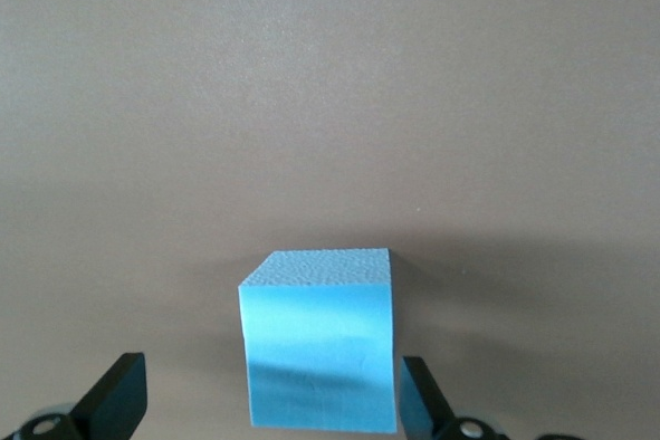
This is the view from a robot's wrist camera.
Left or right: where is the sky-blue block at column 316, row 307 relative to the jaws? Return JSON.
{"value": "right"}

